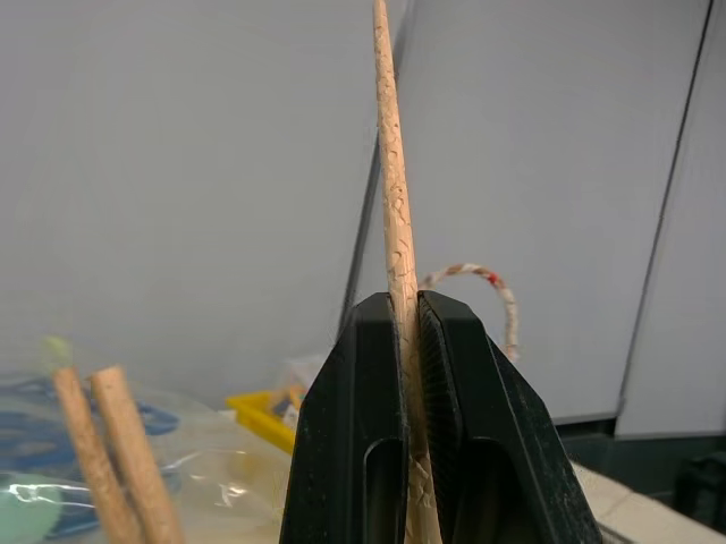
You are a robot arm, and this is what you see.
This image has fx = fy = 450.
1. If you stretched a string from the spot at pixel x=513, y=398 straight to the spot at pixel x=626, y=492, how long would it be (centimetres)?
It's about 77.1 centimetres.
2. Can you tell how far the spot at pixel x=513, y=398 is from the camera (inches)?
2.6 inches.
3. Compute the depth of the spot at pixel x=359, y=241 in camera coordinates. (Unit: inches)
32.7 inches, roughly.
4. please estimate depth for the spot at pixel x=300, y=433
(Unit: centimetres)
6.3 centimetres from the camera.
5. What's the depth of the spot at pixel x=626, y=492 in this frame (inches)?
The depth is 26.2 inches.
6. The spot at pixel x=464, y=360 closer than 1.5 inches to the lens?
No
